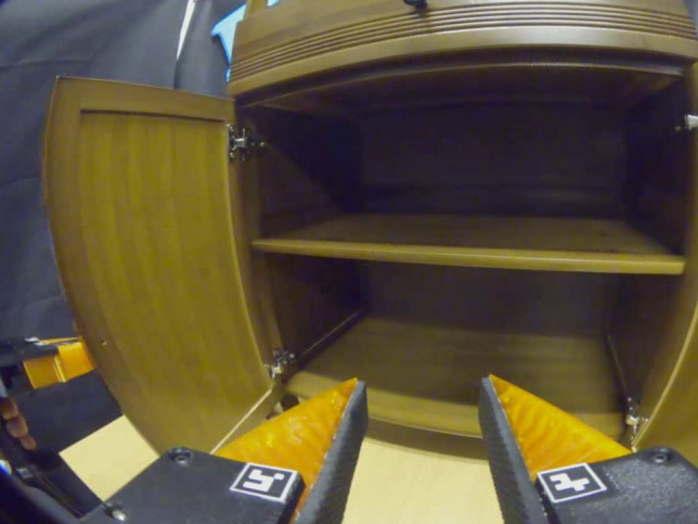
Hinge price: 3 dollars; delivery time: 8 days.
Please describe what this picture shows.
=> A two-fingered gripper with orange and black fingers is positioned in front of an open, empty wooden cabinet with a single interior shelf.
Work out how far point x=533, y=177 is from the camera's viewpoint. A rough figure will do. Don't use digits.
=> Fifty-five centimetres
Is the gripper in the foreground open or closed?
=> The gripper is open.
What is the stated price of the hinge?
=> 3 dollars
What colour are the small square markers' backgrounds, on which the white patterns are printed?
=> Black
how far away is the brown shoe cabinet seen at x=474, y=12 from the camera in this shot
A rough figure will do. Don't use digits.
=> Twenty-three centimetres
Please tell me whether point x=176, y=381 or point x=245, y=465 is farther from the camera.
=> Point x=176, y=381
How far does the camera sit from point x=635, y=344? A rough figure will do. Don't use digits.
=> Thirty-six centimetres
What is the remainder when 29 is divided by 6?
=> The remainder is 5.
